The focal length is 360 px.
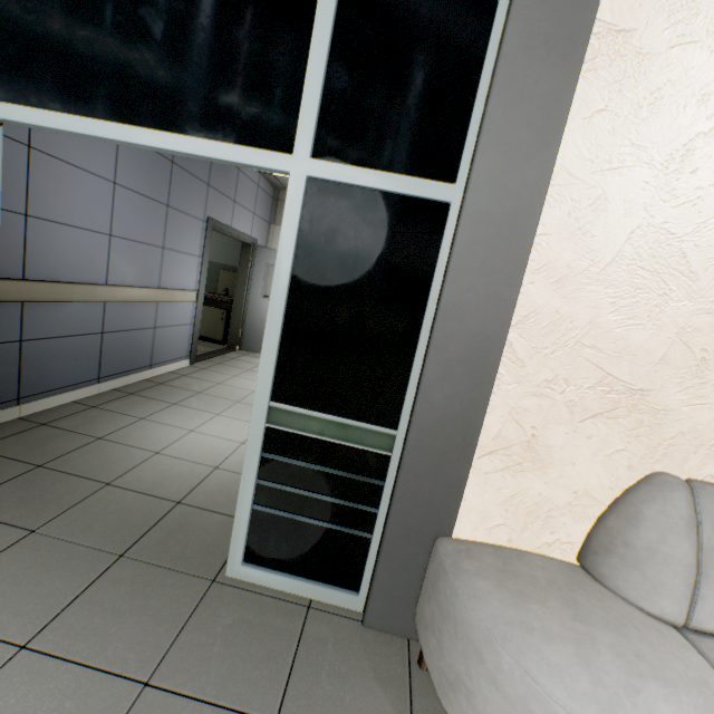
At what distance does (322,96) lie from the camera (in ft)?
4.88

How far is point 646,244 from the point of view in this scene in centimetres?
138

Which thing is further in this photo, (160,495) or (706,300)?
(160,495)

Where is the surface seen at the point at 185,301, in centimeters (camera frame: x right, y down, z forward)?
(-234, -76, 489)

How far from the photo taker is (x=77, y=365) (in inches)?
135

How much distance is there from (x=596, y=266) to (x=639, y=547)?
3.55ft

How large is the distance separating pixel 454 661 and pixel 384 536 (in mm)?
512

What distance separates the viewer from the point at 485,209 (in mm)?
1392

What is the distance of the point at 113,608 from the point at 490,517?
171 centimetres

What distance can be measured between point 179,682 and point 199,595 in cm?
39

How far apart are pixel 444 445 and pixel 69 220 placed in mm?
3552

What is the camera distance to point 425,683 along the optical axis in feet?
4.99

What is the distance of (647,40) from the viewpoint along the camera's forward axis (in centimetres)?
128

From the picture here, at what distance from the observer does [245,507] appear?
1781 millimetres

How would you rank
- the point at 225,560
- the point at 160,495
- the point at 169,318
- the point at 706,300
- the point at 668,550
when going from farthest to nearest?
the point at 169,318 → the point at 160,495 → the point at 225,560 → the point at 706,300 → the point at 668,550

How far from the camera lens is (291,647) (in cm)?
156

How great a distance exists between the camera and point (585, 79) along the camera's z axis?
132 centimetres

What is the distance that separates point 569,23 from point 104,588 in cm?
299

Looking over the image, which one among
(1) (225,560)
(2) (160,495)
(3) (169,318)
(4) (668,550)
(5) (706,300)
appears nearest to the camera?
(4) (668,550)

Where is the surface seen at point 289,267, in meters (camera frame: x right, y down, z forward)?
(-0.30, -0.40, 1.58)

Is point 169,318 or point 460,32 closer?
point 460,32

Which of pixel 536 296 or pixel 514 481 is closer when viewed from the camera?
pixel 536 296

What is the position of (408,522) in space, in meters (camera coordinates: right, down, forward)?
(0.24, 0.75, 1.62)
